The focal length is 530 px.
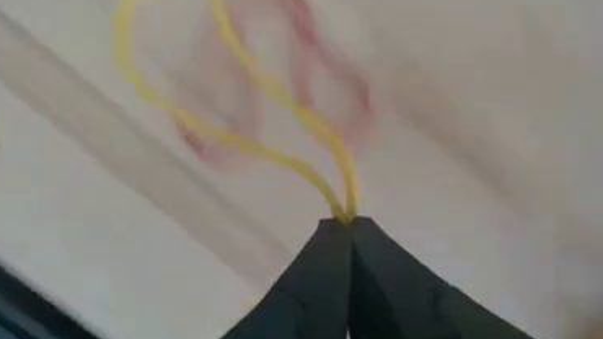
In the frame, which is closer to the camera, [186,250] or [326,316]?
[326,316]

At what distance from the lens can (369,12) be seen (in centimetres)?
21.6

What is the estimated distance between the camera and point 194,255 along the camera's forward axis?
237 millimetres

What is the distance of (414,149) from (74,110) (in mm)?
146

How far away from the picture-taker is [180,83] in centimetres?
22.0

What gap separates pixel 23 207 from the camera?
0.754ft

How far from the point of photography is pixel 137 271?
9.39 inches

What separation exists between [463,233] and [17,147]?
199 mm

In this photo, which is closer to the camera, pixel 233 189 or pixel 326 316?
pixel 326 316

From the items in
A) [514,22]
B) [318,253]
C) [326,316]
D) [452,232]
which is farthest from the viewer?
[452,232]

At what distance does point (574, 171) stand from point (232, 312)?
0.542 ft

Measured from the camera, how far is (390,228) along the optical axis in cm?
23.7

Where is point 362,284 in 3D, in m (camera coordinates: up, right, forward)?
(-0.018, 0.010, 0.083)

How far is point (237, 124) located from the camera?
8.83 inches

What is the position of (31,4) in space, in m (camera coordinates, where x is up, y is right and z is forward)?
(0.067, -0.109, 0.210)

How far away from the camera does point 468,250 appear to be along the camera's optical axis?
9.48 inches

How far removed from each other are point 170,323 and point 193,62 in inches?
4.72
